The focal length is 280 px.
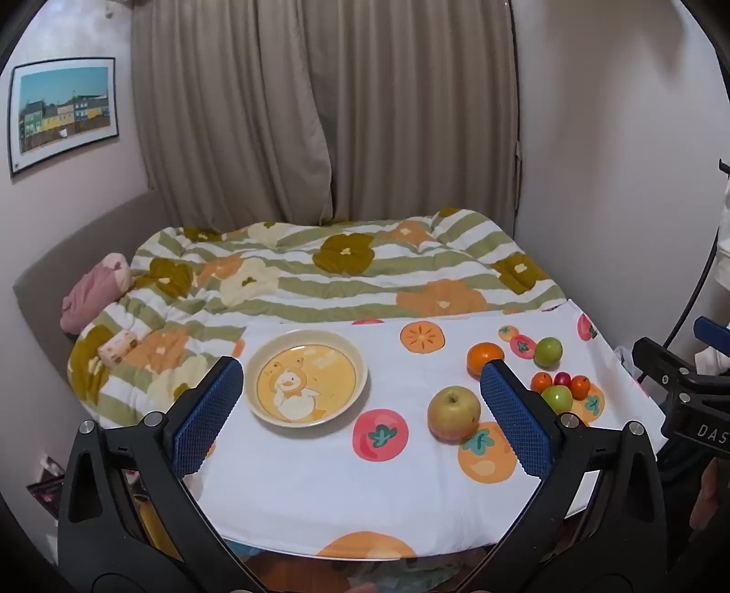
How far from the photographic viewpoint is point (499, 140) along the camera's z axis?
4.076 feet

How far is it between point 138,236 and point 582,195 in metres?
2.047

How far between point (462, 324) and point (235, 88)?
1417 millimetres

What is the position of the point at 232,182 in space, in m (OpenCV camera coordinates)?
(-0.700, -0.523, 1.329)

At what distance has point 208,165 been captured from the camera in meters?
1.296

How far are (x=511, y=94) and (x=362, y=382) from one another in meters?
1.516

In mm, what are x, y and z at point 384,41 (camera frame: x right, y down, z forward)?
(102, -1141, 983)

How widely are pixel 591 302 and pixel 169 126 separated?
7.247 feet

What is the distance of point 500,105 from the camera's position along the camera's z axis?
3.709 ft

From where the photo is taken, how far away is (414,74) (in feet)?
3.496

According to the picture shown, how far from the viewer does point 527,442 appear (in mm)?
67

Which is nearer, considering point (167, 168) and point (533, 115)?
point (533, 115)

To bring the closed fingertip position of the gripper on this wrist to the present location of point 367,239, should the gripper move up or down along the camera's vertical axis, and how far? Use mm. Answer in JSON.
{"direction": "up", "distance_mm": 195}

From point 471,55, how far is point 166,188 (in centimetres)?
184.2

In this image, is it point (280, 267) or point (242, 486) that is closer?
point (242, 486)

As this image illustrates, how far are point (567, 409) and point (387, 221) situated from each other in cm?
127.1

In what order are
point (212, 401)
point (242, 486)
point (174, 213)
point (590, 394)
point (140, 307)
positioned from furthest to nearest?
point (174, 213) → point (140, 307) → point (590, 394) → point (242, 486) → point (212, 401)

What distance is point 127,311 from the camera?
0.758 m

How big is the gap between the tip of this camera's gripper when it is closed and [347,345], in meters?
0.327

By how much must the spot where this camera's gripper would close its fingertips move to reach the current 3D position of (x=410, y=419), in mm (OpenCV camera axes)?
(67, 160, 222)

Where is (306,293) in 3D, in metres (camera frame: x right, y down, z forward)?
(-0.193, 0.048, 0.946)

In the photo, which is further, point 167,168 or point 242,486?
point 167,168

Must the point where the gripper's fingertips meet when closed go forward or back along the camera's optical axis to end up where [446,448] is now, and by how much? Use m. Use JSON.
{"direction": "forward", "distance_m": 0.175}

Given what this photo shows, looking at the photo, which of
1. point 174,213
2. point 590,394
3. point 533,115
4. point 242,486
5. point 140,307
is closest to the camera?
point 242,486

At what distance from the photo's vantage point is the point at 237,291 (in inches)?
38.19

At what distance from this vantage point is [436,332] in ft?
1.639

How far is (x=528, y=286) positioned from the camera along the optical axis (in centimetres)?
84.8
